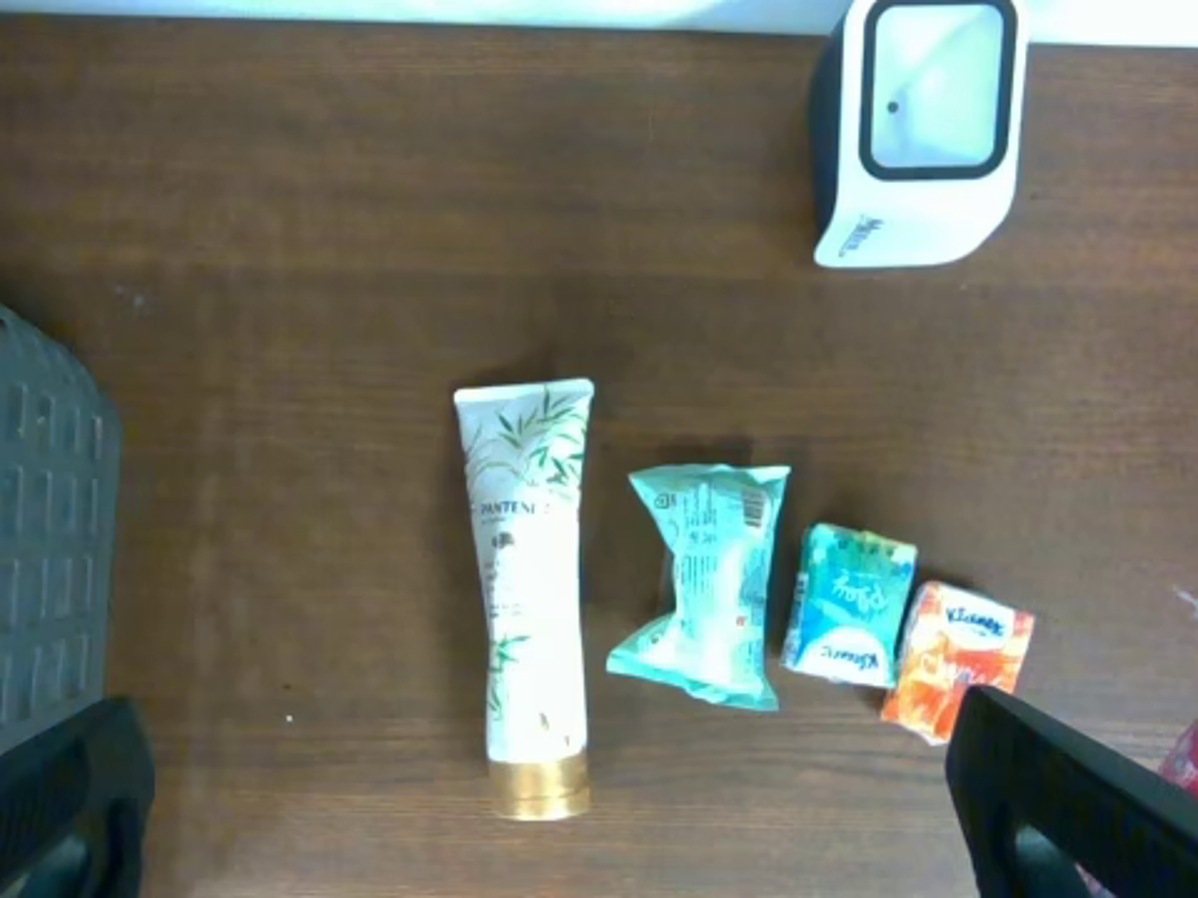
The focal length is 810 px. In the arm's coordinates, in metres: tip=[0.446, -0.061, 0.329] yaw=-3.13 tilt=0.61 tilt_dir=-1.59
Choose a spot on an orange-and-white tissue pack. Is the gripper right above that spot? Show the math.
Orange-and-white tissue pack: at (967, 634)
Going straight down, the gripper lands at: (539, 613)
Error right in the image ≈ 0.217 m
Error up in the image ≈ -0.012 m
Image right, in the arm's axes = (cos(yaw), sin(yaw)) = (cos(-3.13), sin(-3.13)) = (-1.000, -0.012)
Image up, in the arm's axes = (-sin(yaw), cos(yaw)) = (0.012, -1.000)
Move = error right * image right + error up * image up = 0.217 * (-1.000, -0.012) + (-0.012) * (0.012, -1.000) = (-0.217, 0.009) m
Target = tip + move = (0.446, -0.061) + (-0.217, 0.009) = (0.229, -0.052) m
Length of the move = sqrt((-0.217)^2 + 0.009^2) = 0.217 m
Lined up (within 0.02 m)? 0.217 >= 0.02, so no
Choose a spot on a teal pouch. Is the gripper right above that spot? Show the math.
Teal pouch: at (695, 649)
Going straight down, the gripper lands at: (539, 613)
Error right in the image ≈ 0.074 m
Error up in the image ≈ -0.017 m
Image right, in the arm's axes = (cos(yaw), sin(yaw)) = (cos(-3.13), sin(-3.13)) = (-1.000, -0.012)
Image up, in the arm's axes = (-sin(yaw), cos(yaw)) = (0.012, -1.000)
Move = error right * image right + error up * image up = 0.074 * (-1.000, -0.012) + (-0.017) * (0.012, -1.000) = (-0.074, 0.016) m
Target = tip + move = (0.446, -0.061) + (-0.074, 0.016) = (0.372, -0.045) m
Length of the move = sqrt((-0.074)^2 + 0.016^2) = 0.076 m
Lined up (within 0.02 m)? 0.076 >= 0.02, so no
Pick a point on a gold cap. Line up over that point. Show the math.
Gold cap: at (540, 789)
Going straight down, the gripper lands at: (539, 613)
Error right in the image ≈ 0.001 m
Error up in the image ≈ -0.081 m
Image right, in the arm's axes = (cos(yaw), sin(yaw)) = (cos(-3.13), sin(-3.13)) = (-1.000, -0.012)
Image up, in the arm's axes = (-sin(yaw), cos(yaw)) = (0.012, -1.000)
Move = error right * image right + error up * image up = 0.001 * (-1.000, -0.012) + (-0.081) * (0.012, -1.000) = (-0.002, 0.081) m
Target = tip + move = (0.446, -0.061) + (-0.002, 0.081) = (0.444, 0.020) m
Length of the move = sqrt((-0.002)^2 + 0.081^2) = 0.081 m
Already lined up (within 0.02 m)? 0.081 >= 0.02, so no
